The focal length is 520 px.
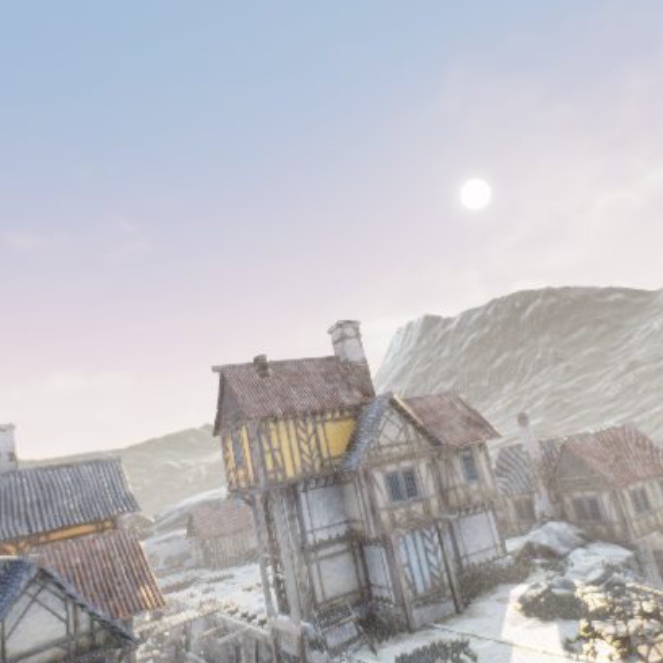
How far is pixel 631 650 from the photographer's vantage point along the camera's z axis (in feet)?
53.1

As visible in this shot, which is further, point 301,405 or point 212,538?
point 212,538

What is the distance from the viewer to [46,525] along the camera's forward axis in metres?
23.2

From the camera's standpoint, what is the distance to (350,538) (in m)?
24.5

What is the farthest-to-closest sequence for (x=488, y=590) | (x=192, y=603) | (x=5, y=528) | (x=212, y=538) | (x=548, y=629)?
(x=212, y=538) > (x=192, y=603) > (x=488, y=590) > (x=5, y=528) > (x=548, y=629)

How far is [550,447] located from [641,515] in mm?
6874

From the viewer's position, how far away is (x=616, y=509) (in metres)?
30.3

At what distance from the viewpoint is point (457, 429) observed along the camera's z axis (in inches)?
1109

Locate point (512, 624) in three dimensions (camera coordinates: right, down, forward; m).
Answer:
(7.04, 11.62, 20.53)

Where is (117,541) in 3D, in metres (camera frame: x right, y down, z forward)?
(-9.20, 9.18, 21.91)

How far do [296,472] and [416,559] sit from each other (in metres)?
6.63

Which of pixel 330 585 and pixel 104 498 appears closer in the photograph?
pixel 330 585

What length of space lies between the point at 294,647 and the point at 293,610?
6.42 ft

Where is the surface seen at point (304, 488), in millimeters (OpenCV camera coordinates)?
(-1301, 7478, 24151)

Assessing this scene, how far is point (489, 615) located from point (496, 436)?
9.17 m

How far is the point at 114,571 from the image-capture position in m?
20.7

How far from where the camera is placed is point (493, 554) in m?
27.1

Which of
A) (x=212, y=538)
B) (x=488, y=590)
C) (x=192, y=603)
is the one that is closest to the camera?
(x=488, y=590)

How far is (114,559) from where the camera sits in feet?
69.5

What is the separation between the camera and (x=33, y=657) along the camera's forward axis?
1365 cm

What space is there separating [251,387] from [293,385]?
7.23ft

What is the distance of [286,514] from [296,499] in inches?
55.7
